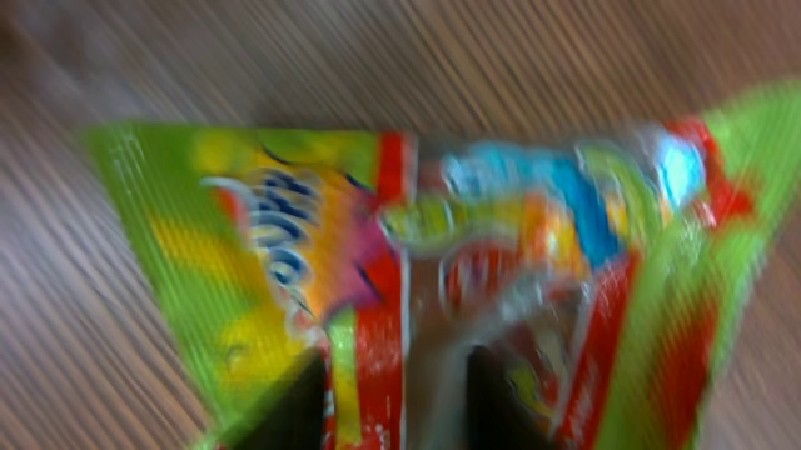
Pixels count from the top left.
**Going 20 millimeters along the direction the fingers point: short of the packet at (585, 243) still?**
yes

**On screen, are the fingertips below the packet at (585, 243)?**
Yes.

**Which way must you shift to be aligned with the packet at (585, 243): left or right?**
My answer: right.

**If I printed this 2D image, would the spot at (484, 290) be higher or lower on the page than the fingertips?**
In the 2D image, the spot at (484, 290) appears higher than the fingertips.

